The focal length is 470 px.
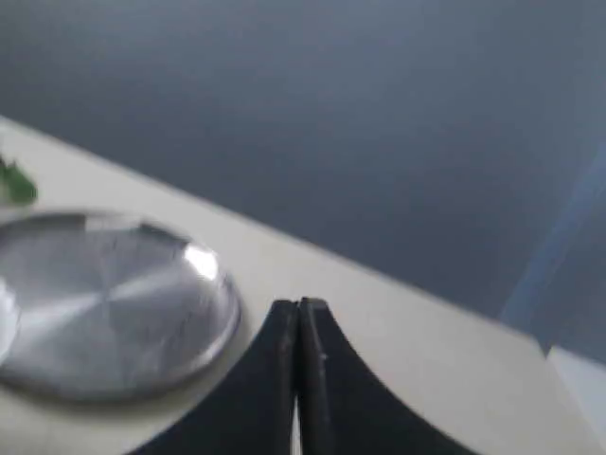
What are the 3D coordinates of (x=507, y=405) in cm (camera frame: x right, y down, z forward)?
(22.2, 21.4, 50.9)

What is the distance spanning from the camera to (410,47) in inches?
33.05

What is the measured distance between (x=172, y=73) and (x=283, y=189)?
12.36 inches

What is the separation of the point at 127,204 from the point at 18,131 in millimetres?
228

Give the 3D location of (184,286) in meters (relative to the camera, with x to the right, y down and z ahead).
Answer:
(-0.123, 0.083, 0.488)

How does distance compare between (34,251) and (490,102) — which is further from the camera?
(490,102)

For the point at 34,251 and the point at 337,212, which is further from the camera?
the point at 337,212

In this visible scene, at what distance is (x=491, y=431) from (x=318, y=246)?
57.7 centimetres

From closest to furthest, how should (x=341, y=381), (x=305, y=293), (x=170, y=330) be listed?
(x=341, y=381)
(x=170, y=330)
(x=305, y=293)

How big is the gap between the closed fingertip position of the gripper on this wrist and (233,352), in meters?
0.337

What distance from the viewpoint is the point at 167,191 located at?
2.219 feet

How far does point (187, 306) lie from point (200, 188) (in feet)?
1.826

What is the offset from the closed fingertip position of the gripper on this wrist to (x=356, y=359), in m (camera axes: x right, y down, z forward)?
(0.011, -0.004, -0.033)

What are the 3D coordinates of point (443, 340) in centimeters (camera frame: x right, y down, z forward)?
(17.5, 16.6, 58.1)

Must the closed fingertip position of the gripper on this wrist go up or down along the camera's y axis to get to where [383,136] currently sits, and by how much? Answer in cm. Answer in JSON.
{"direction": "up", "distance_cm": 16.9}

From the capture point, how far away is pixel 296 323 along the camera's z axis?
0.100m

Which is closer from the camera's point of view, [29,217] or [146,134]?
[29,217]

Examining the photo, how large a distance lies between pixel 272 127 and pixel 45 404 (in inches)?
26.79

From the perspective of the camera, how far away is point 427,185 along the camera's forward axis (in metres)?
0.914

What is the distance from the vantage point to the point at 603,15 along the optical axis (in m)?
0.757

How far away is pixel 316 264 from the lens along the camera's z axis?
0.637 meters

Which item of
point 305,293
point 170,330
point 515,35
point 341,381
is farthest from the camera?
point 515,35

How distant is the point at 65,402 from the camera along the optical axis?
1.100 feet

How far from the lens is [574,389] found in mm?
585

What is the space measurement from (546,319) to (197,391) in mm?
769

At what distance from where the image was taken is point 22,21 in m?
0.913

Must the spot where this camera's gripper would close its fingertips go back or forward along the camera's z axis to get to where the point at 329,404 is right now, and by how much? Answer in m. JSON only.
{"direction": "back", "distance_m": 0.049}
